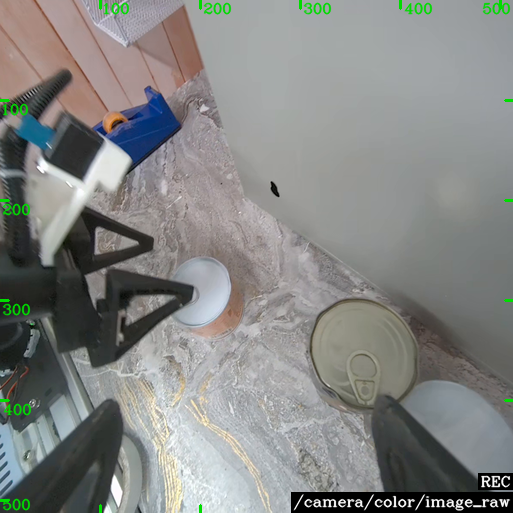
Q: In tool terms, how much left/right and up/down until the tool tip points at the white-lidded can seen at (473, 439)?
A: 15.1 cm to the right / 9.7 cm down.
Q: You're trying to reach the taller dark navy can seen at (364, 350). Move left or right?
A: Right.
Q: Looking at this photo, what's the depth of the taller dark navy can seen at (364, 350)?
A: ~20.3 cm.
